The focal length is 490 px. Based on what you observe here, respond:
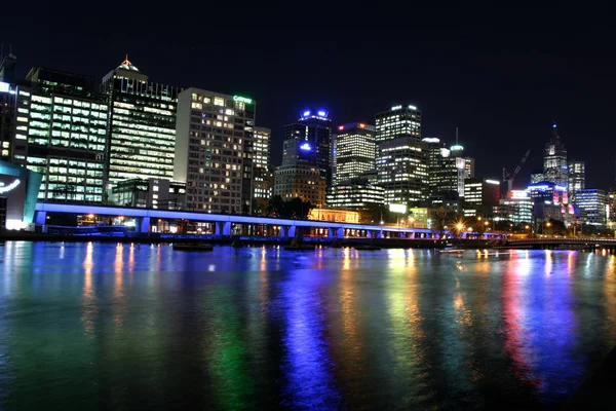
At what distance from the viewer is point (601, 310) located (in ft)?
70.1

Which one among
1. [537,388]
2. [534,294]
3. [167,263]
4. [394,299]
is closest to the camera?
[537,388]

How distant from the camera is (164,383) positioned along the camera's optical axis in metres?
9.52

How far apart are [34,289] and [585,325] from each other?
24.1 meters

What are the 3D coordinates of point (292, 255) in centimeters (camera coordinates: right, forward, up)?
(-240, 7400, -752)

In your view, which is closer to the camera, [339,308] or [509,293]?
[339,308]

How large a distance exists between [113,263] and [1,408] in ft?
125

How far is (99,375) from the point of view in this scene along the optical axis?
9.90m

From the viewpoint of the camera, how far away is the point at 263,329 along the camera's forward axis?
49.8ft

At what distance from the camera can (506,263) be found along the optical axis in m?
64.3

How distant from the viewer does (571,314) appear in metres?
20.0

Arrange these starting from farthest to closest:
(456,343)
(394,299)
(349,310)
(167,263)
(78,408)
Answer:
(167,263), (394,299), (349,310), (456,343), (78,408)

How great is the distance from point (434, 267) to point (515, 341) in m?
37.4

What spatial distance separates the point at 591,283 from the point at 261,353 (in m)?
33.1

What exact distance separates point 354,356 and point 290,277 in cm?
2193

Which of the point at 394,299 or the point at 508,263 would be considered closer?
the point at 394,299

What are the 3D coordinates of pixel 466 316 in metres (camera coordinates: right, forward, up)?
(6.03, 18.64, -4.24)

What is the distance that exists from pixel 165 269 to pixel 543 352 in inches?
1229

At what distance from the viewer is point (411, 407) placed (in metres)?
8.55

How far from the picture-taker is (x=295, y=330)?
1513cm

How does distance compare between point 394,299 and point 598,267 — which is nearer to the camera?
point 394,299

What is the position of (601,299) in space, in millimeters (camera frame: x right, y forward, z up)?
(15383, 25719, -4930)

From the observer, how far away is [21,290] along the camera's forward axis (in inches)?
918
